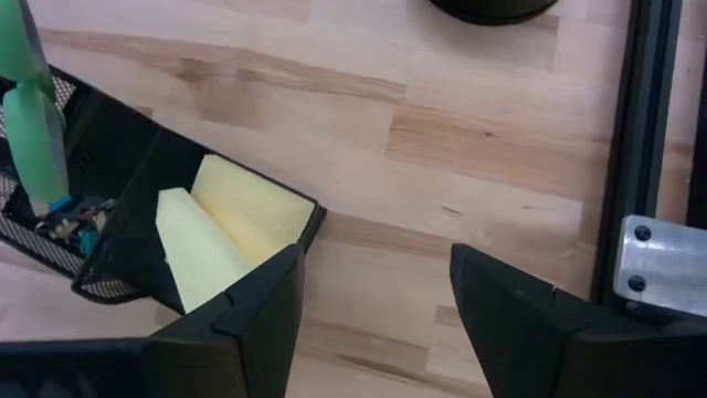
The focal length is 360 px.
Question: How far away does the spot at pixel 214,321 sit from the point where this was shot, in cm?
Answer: About 6 centimeters

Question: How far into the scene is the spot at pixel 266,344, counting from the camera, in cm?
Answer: About 7 centimeters

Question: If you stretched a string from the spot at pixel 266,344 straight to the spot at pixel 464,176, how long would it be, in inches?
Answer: About 8 inches

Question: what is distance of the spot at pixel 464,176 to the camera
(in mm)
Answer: About 248 millimeters

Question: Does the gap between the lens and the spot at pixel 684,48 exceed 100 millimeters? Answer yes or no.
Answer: Yes

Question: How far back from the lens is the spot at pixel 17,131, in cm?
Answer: About 11 centimeters

